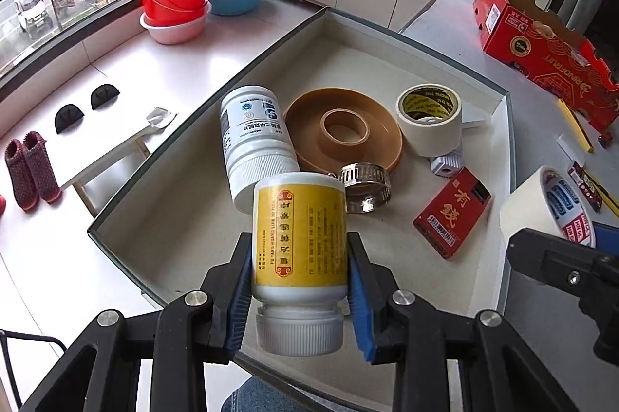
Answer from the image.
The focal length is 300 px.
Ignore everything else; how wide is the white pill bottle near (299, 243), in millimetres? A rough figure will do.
32 millimetres
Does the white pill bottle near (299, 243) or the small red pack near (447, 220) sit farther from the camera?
The small red pack
